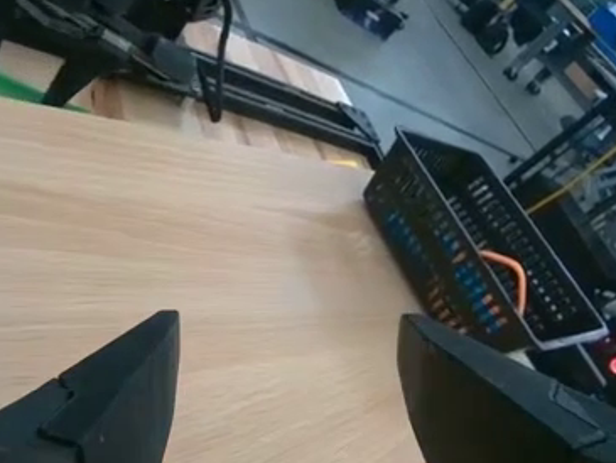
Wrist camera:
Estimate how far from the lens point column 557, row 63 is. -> Around 5.400 m.
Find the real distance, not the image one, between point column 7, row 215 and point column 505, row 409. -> Around 0.185 m.
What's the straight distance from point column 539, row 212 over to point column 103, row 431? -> Around 2.590 m.
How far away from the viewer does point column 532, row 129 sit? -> Around 5.148 m.
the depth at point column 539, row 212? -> Around 2.449 m.
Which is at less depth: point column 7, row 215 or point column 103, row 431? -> Point column 103, row 431.
